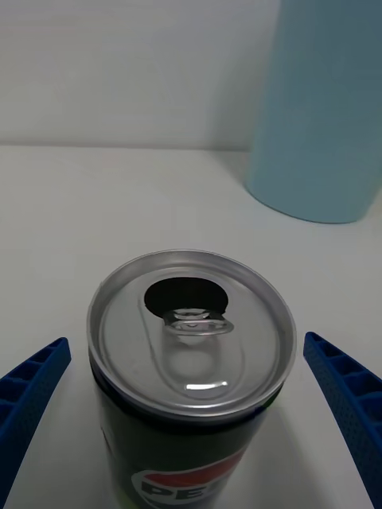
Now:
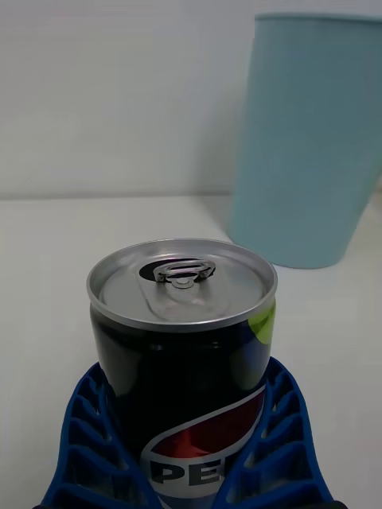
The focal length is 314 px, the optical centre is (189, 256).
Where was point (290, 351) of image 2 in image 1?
[311, 296]
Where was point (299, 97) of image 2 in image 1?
[339, 20]
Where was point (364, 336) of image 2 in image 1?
out of view
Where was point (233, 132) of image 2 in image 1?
[257, 80]
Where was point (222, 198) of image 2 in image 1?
[240, 153]
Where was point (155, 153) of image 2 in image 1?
[173, 100]
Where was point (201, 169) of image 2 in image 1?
[220, 120]
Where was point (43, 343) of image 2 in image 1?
[55, 275]
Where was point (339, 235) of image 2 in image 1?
[366, 186]
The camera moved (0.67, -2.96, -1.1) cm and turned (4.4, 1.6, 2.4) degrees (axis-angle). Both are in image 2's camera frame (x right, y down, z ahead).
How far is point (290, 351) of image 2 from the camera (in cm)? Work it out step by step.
In image 1: (311, 296)
Lens distortion: small
Corrected for the turn = (311, 296) rotated by (-4.4, -1.6, -2.4) degrees = (304, 315)
Shift in y = 315 - 351 = -36 px
Pixels from centre = 315 - 256 = 59 px
Depth = (focal length * move down - pixels from centre * move ahead) / shift = (314 * (-2.96) - 59 * (-1.1)) / (-36) = (-929.44 - (-64.9)) / (-36) = -864.54 / (-36) = 24.0 cm
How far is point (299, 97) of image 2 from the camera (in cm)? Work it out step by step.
In image 1: (339, 20)
Lens distortion: small
Corrected for the turn = (339, 20) rotated by (-4.4, -1.6, -2.4) degrees = (312, 53)
Shift in y = 53 - 97 = -44 px
Pixels from centre = 53 - 256 = -203 px
Depth = (focal length * move down - pixels from centre * move ahead) / shift = (314 * (-2.96) - (-203) * (-1.1)) / (-44) = (-929.44 - 223.3) / (-44) = -1152.74 / (-44) = 26.2 cm
